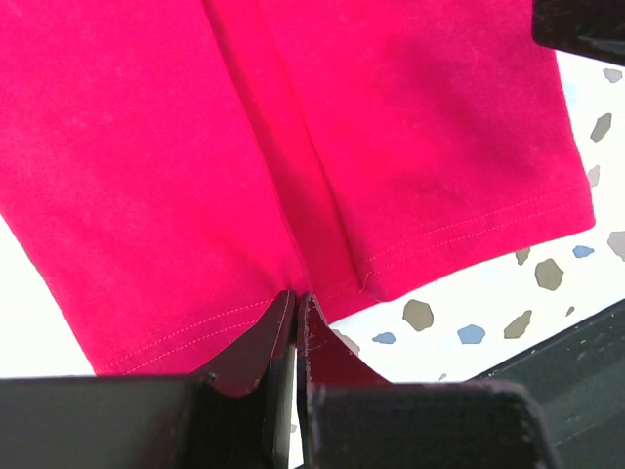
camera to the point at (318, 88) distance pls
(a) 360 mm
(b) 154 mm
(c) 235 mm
b
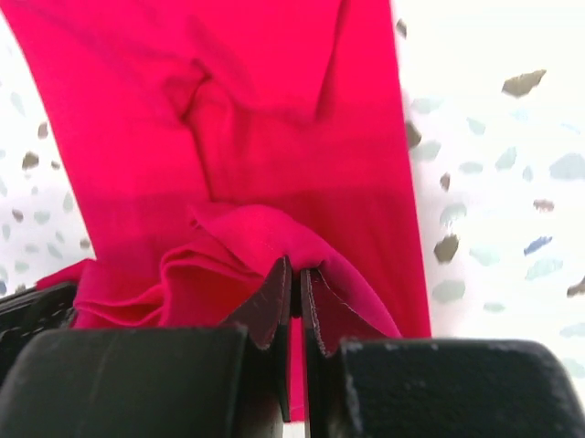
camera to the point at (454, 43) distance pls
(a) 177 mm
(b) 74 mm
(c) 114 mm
a
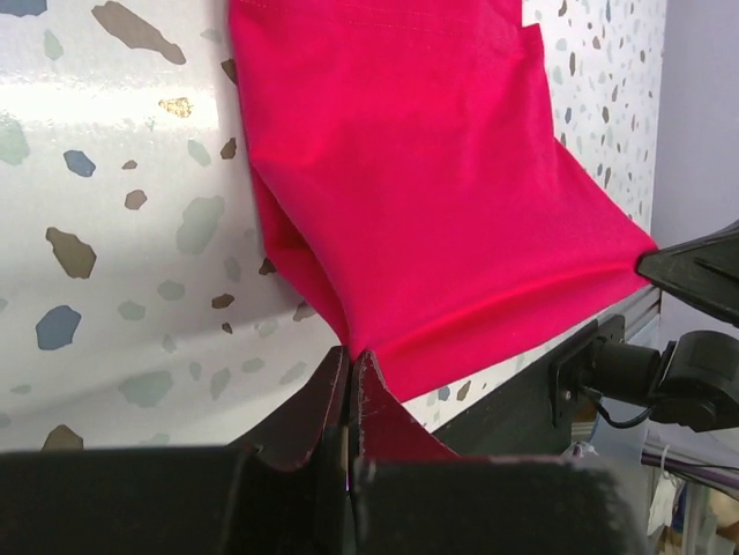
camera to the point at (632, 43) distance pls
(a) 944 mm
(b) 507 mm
b
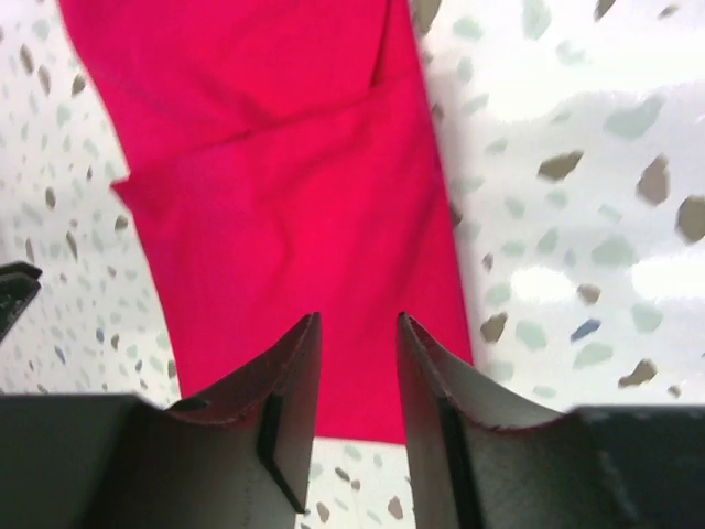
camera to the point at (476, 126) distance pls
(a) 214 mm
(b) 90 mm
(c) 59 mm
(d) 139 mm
a
